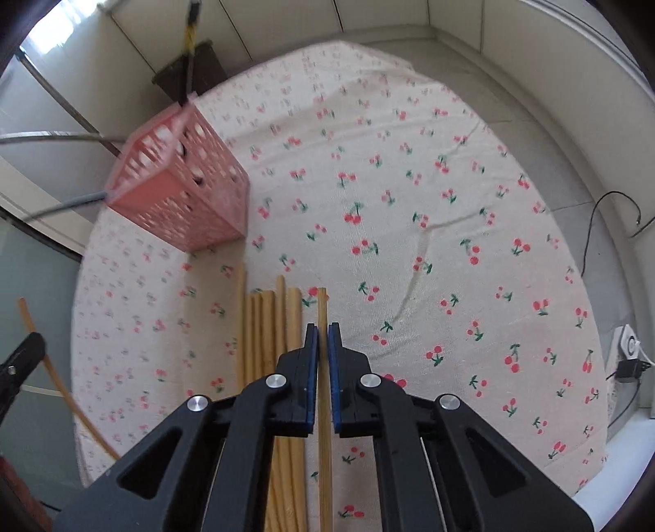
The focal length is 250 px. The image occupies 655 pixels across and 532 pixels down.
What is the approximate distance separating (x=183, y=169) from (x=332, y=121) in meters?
0.159

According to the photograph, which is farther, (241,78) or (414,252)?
(241,78)

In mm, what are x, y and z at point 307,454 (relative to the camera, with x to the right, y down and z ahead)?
(-10, 119, 132)

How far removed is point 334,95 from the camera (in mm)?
229

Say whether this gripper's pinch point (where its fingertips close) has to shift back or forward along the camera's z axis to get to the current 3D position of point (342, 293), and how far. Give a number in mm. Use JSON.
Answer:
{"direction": "forward", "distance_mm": 34}

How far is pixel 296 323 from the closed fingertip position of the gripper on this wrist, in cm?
3.6

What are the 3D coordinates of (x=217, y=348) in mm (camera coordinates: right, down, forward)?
(-80, 59, 173)

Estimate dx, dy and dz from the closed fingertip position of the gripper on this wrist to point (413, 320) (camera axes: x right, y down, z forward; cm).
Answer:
(5.4, -0.6, 1.7)

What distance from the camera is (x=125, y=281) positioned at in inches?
9.10

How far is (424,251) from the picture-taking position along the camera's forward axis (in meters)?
0.159

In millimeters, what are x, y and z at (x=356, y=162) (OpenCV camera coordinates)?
(28, -91, 198)

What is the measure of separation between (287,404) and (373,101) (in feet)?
0.909

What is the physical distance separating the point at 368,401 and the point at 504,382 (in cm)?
11.0

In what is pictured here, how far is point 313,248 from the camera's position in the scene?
0.590 ft

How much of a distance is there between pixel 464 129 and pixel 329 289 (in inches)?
7.72

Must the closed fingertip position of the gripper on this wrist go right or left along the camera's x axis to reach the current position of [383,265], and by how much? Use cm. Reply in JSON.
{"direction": "right", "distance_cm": 3.9}

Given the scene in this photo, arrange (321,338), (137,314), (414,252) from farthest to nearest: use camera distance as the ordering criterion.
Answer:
1. (137,314)
2. (414,252)
3. (321,338)

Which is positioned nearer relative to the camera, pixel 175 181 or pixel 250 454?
pixel 250 454

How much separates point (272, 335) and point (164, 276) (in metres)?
0.137

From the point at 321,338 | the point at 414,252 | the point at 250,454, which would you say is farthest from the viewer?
the point at 414,252

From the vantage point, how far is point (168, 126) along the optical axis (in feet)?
0.478

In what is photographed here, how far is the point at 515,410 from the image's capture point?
0.349 feet

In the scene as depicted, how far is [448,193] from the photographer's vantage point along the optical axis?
0.168 metres

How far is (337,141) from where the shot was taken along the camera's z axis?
0.211m

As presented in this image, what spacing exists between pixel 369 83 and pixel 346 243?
209 mm

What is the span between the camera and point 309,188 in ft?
0.656
